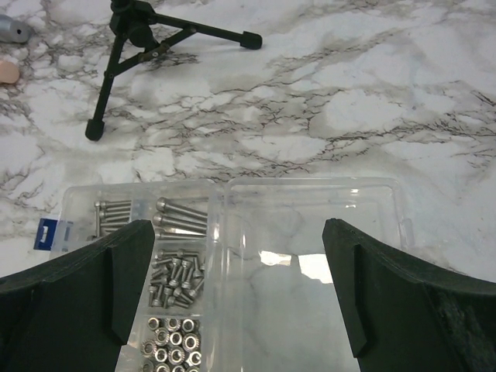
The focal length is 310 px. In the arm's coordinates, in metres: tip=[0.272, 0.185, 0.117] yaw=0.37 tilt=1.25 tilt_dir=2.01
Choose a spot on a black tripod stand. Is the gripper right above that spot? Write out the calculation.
Black tripod stand: pixel (133, 15)
Going straight down, the gripper lands at: (269, 257)
Error right in the image ≈ -0.103 m
Error up in the image ≈ 0.205 m
Image right, in the arm's axes = (cos(yaw), sin(yaw)) = (cos(0.37), sin(0.37)) = (0.932, 0.362)
Image up, in the arm's axes = (-sin(yaw), cos(yaw)) = (-0.362, 0.932)
Move = error right × image right + error up × image up = -0.103 × (0.932, 0.362) + 0.205 × (-0.362, 0.932) = (-0.170, 0.154) m
Goal = tip + move = (0.272, 0.185) + (-0.170, 0.154) = (0.102, 0.339) m
Distance to move = √((-0.170)² + 0.154²) = 0.229 m
Lined up (within 0.02 m)? 0.229 ≥ 0.02, so no
